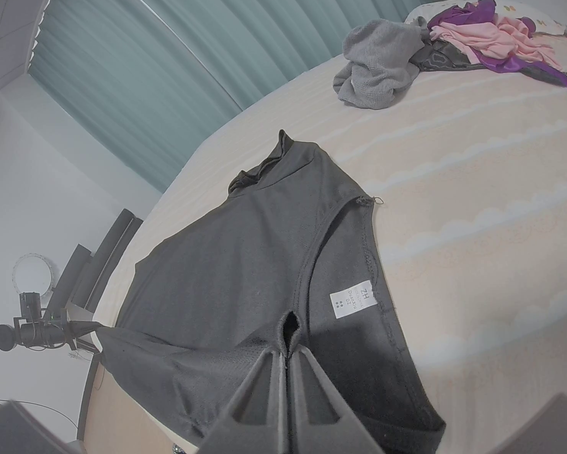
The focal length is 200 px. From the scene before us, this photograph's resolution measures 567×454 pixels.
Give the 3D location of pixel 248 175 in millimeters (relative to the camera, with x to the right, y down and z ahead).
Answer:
(-59, -88, 334)

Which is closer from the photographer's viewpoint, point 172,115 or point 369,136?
point 369,136

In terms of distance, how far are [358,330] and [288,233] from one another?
0.399 ft

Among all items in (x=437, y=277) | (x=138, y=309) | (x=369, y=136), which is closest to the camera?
(x=437, y=277)

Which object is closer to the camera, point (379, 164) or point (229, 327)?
point (229, 327)

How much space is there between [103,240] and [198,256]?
2255 mm

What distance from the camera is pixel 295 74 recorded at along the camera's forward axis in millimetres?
1227

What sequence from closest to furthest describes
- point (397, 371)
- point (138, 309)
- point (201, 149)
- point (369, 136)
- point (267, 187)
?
1. point (397, 371)
2. point (369, 136)
3. point (267, 187)
4. point (138, 309)
5. point (201, 149)

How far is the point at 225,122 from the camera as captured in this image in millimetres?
1588

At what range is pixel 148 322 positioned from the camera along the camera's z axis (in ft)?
0.93

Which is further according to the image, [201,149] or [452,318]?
[201,149]

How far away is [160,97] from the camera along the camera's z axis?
1.44m

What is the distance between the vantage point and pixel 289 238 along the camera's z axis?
206mm

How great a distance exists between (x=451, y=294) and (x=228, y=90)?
1.77 m

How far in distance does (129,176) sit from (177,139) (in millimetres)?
937

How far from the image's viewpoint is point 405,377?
0.275 ft

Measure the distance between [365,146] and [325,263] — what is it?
0.552 ft

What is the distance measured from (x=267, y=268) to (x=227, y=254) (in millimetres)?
84

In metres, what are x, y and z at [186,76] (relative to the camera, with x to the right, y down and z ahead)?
(-0.772, -1.227, 1.296)

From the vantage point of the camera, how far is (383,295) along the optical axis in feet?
0.41

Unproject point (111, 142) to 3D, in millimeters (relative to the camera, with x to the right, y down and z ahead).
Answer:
(-2021, -1051, 1802)

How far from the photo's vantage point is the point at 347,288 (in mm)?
141

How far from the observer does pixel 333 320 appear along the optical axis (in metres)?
0.13
